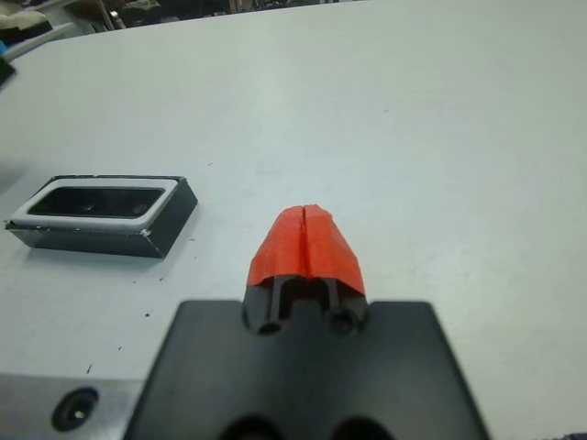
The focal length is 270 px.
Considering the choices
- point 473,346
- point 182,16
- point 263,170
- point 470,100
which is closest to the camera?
point 473,346

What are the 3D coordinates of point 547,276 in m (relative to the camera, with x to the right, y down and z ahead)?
(0.105, 0.017, 0.116)

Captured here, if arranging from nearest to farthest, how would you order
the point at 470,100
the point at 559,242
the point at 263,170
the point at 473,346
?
the point at 473,346, the point at 559,242, the point at 263,170, the point at 470,100

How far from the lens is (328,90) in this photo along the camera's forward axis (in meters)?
0.26

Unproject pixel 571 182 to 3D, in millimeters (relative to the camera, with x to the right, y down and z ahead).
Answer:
(149, -30, 148)

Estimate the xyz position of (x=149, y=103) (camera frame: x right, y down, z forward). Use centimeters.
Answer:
(-16.6, -14.6, 29.7)

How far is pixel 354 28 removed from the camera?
377 mm

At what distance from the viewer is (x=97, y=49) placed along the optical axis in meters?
0.51

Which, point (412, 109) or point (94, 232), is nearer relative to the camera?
point (94, 232)

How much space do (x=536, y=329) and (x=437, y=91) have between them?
20.8 centimetres

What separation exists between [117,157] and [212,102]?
10.6 centimetres

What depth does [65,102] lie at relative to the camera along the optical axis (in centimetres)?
33.9

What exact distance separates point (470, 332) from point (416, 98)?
0.20 m

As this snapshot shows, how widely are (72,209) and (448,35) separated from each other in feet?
1.35

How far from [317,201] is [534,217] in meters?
0.11

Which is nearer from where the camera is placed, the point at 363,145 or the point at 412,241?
the point at 412,241

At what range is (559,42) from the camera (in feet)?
0.90

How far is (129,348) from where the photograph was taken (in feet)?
0.39

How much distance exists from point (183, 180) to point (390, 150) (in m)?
0.14

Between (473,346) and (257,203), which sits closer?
(473,346)

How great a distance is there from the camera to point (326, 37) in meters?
0.37

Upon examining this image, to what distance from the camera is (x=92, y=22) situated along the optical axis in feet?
7.67

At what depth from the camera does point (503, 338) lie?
4.03 inches
